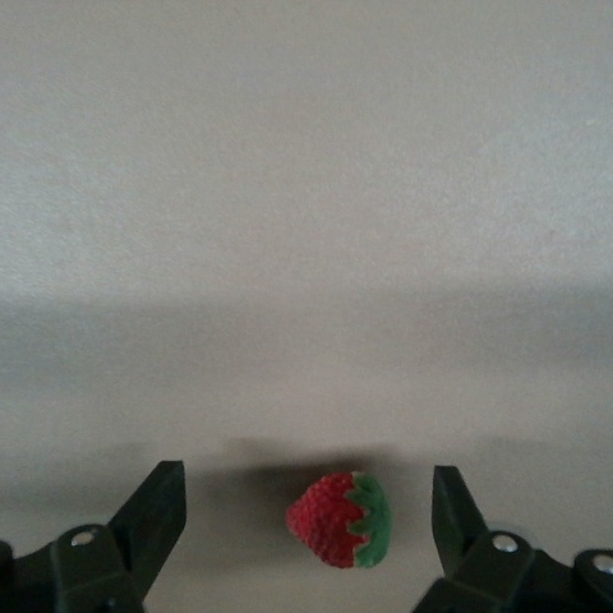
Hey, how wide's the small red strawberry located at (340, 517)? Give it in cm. 3 centimetres or so.
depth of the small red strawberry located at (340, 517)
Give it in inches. Close to 6 inches.
